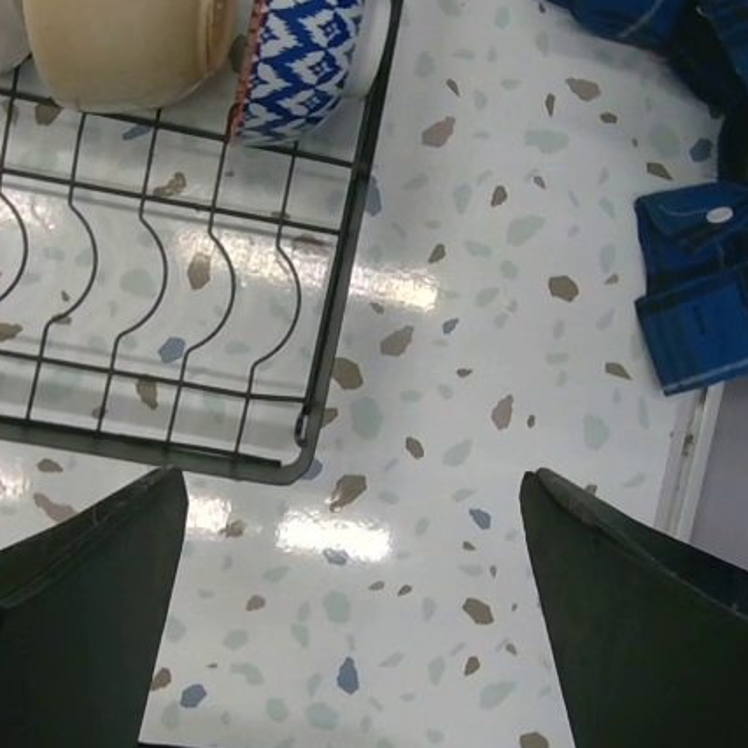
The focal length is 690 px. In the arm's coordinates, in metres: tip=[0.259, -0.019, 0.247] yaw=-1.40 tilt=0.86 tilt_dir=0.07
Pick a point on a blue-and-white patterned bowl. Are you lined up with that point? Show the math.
Blue-and-white patterned bowl: at (317, 20)
Going straight down, the gripper lands at: (312, 425)
Error right in the picture ~ -0.001 m
Error up in the picture ~ 0.161 m
Picture right, in the arm's axes = (cos(yaw), sin(yaw)) = (cos(-1.40), sin(-1.40)) = (0.170, -0.985)
Picture up, in the arm's axes = (-sin(yaw), cos(yaw)) = (0.985, 0.170)
Move = error right * picture right + error up * picture up = -0.001 * (0.170, -0.985) + 0.161 * (0.985, 0.170) = (0.158, 0.028) m
Goal = tip + move = (0.259, -0.019) + (0.158, 0.028) = (0.417, 0.009) m
Distance to move = sqrt(0.158**2 + 0.028**2) = 0.160 m
Lined up (within 0.02 m)? 0.160 >= 0.02, so no
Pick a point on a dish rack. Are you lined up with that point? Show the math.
Dish rack: at (18, 268)
Going straight down, the gripper lands at: (312, 425)
Error right in the picture ~ -0.154 m
Error up in the picture ~ 0.082 m
Picture right, in the arm's axes = (cos(yaw), sin(yaw)) = (cos(-1.40), sin(-1.40)) = (0.170, -0.985)
Picture up, in the arm's axes = (-sin(yaw), cos(yaw)) = (0.985, 0.170)
Move = error right * picture right + error up * picture up = -0.154 * (0.170, -0.985) + 0.082 * (0.985, 0.170) = (0.055, 0.166) m
Goal = tip + move = (0.259, -0.019) + (0.055, 0.166) = (0.314, 0.147) m
Distance to move = sqrt(0.055**2 + 0.166**2) = 0.175 m
Lined up (within 0.02 m)? 0.175 >= 0.02, so no
